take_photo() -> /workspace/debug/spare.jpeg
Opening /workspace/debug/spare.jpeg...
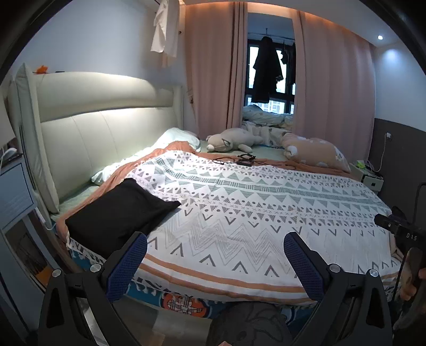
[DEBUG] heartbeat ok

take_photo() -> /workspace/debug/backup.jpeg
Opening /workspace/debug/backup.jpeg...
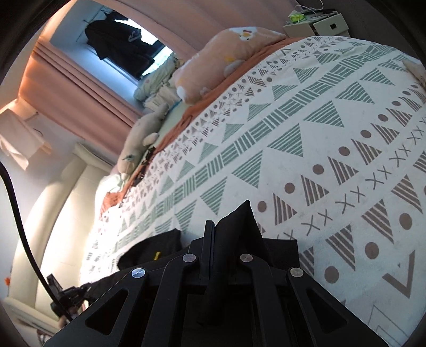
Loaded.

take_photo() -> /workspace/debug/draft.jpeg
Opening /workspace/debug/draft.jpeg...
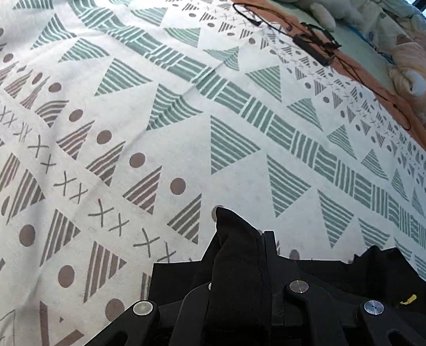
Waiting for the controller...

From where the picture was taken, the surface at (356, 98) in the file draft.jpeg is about 43.1 cm away.
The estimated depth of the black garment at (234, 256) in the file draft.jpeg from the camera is 9.9 cm.
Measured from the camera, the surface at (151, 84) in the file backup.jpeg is 122.7 cm away.
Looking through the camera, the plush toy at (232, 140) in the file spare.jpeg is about 135.5 cm away.
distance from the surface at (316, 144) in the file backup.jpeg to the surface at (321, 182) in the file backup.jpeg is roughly 6.7 cm
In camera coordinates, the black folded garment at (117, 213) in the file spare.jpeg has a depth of 45.3 cm.
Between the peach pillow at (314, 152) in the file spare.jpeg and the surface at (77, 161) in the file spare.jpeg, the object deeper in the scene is the peach pillow at (314, 152) in the file spare.jpeg.
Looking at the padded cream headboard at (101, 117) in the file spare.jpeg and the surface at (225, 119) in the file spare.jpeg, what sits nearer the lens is the padded cream headboard at (101, 117) in the file spare.jpeg.
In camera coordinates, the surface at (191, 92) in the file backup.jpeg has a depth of 71.2 cm.
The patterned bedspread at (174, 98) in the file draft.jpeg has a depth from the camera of 26.6 cm.
